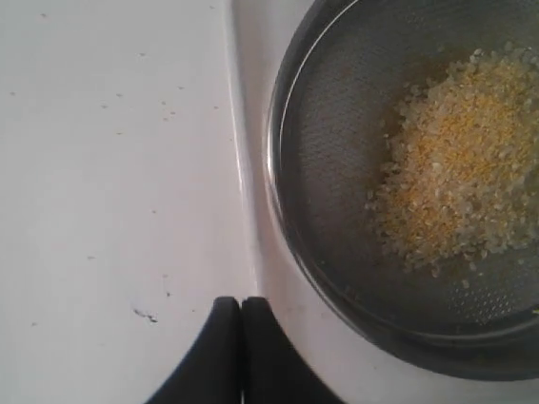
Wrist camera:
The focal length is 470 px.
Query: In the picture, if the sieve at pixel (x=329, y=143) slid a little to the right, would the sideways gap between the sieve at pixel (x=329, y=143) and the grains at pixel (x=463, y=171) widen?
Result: No.
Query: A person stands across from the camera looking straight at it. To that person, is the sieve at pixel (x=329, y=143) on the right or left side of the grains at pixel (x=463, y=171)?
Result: Right.
